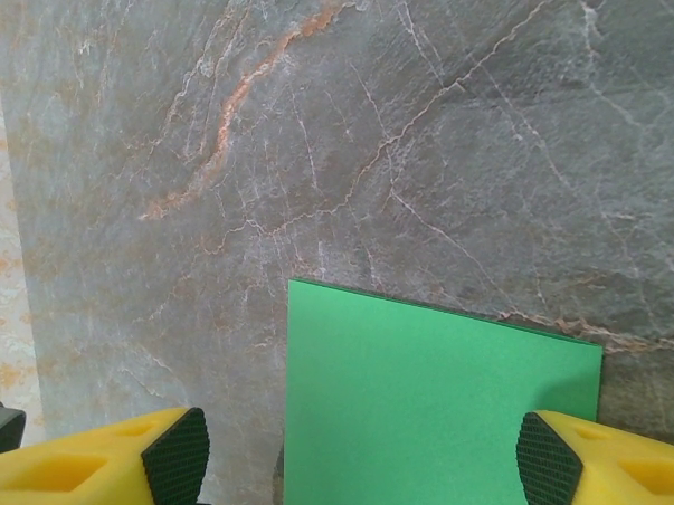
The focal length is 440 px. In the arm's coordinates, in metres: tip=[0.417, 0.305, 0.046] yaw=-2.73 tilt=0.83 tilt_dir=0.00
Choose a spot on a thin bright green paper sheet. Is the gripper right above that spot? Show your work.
Thin bright green paper sheet: pixel (408, 397)
Spot straight below the gripper: (430, 393)
Error right in the image ≈ -0.007 m
Error up in the image ≈ -0.003 m
Image right, in the arm's axes = (cos(yaw), sin(yaw)) = (cos(-2.73), sin(-2.73)) = (-0.916, -0.400)
Image up, in the arm's axes = (-sin(yaw), cos(yaw)) = (0.400, -0.916)
Move = error right * image right + error up * image up = -0.007 * (-0.916, -0.400) + (-0.003) * (0.400, -0.916) = (0.005, 0.006) m
Goal = tip + move = (0.417, 0.305) + (0.005, 0.006) = (0.422, 0.311) m
Distance to move = sqrt(0.005^2 + 0.006^2) = 0.008 m
Lined up (within 0.02 m)? 0.008 < 0.02, so yes
